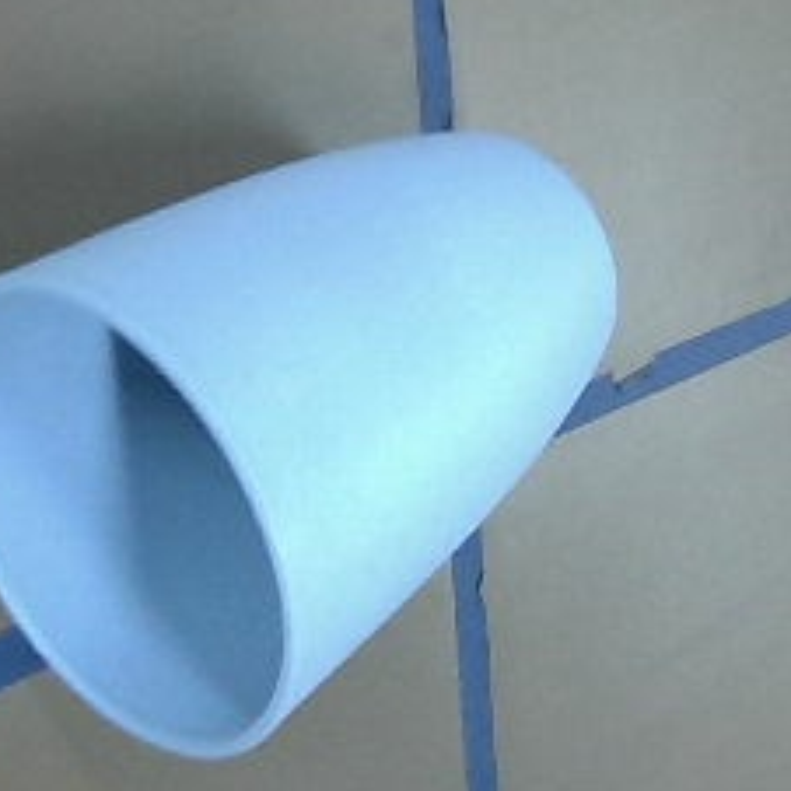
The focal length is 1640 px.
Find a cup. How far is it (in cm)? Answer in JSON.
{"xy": [225, 425], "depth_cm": 22.0}
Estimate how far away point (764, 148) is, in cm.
42.7
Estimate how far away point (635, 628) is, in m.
0.410
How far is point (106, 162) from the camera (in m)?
0.291
